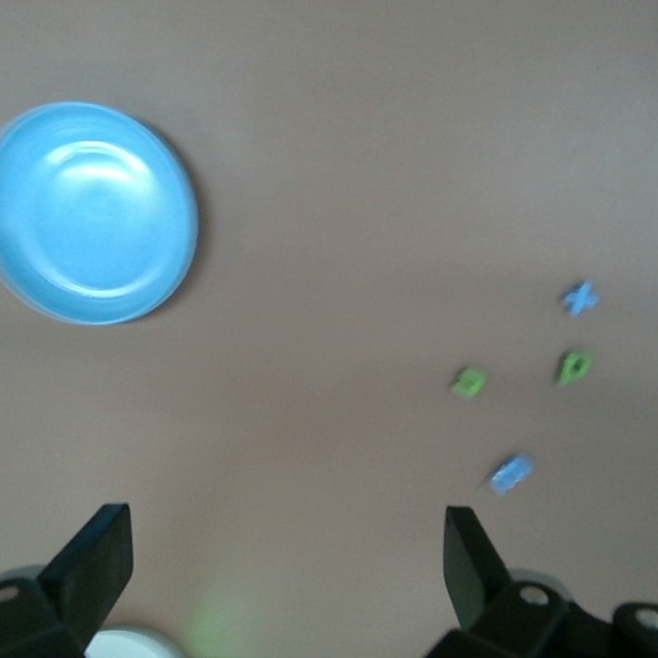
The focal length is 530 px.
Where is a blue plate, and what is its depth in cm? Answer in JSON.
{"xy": [85, 211], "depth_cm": 50.1}
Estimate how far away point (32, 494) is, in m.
0.59
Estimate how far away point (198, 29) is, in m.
0.46
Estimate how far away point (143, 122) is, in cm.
48.4
